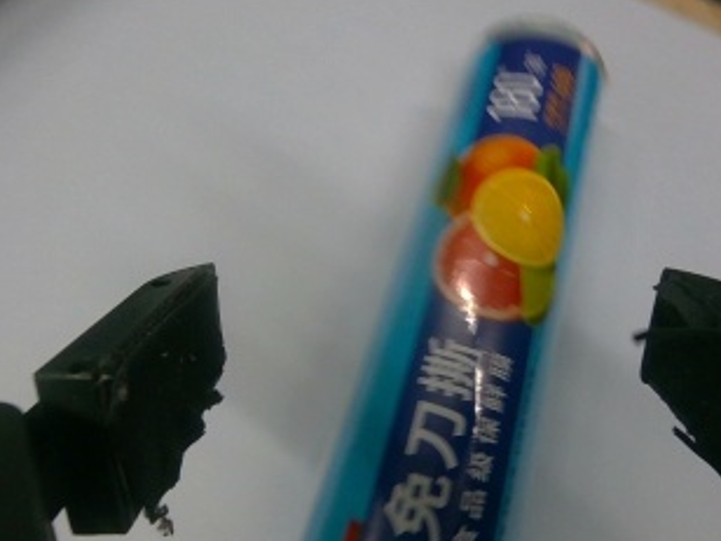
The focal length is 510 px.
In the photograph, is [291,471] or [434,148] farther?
[434,148]

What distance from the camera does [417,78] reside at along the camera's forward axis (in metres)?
0.26

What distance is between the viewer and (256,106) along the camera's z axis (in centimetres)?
25.1

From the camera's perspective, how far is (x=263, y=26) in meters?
0.27

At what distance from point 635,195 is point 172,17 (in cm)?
25.4

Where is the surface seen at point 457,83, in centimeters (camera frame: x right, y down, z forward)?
(5.1, -9.8, 26.2)

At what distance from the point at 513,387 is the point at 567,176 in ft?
0.26

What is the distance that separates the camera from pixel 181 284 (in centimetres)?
8.1

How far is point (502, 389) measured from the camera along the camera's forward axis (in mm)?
140

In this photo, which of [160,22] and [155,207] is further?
[160,22]

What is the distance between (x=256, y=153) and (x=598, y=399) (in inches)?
7.16

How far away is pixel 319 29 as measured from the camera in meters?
0.27

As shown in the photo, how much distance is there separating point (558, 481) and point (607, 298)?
8.0cm

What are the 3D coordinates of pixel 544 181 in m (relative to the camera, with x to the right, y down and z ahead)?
(0.062, -0.030, 0.169)

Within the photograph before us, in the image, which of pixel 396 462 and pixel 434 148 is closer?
pixel 396 462

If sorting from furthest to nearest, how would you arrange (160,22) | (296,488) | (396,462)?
(160,22) > (296,488) > (396,462)

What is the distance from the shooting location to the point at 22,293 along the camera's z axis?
0.680 feet

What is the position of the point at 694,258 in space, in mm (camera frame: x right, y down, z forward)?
(152, -5, 224)

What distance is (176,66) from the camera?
25.9 centimetres

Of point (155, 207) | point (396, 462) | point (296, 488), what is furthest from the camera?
point (155, 207)

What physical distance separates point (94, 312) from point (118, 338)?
15.6 cm

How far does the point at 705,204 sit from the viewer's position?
0.24 meters

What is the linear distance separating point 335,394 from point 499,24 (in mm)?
222
